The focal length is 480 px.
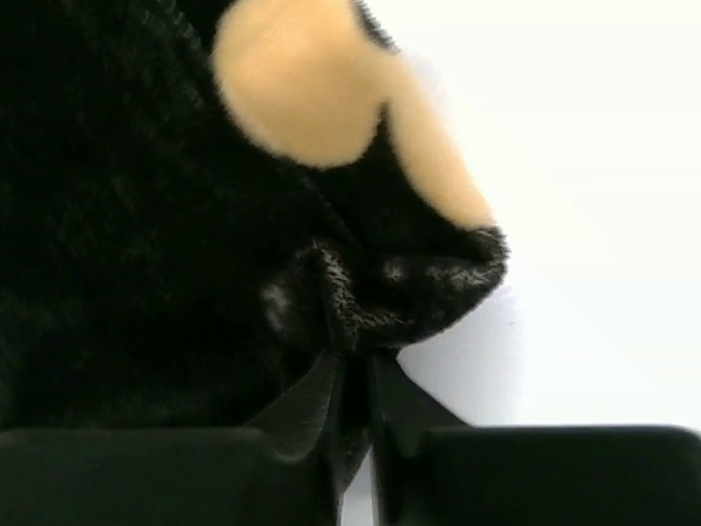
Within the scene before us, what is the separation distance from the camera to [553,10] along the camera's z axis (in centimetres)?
11.9

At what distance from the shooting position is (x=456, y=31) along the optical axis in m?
0.123

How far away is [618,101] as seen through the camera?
12.4cm

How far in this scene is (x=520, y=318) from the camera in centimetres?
14.7

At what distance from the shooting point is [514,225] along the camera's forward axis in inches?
5.43

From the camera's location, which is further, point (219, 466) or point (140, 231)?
point (140, 231)

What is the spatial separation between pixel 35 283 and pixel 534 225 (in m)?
0.156

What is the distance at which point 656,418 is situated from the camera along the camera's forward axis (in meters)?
0.153

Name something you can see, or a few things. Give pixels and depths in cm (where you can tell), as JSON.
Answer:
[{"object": "tan petal", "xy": [302, 82]}, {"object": "case", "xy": [381, 289], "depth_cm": 12.9}]

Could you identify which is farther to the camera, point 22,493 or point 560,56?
point 560,56

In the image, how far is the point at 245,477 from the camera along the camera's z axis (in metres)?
0.035

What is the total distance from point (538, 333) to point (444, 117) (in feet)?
0.237

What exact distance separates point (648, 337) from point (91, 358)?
178mm

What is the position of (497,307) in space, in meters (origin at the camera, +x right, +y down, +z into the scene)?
(0.045, 0.014, 0.147)

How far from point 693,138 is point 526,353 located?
0.076m

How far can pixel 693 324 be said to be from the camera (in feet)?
0.463

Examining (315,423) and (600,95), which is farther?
(600,95)

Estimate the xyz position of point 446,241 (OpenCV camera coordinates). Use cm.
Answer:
(2.6, -0.6, 13.2)
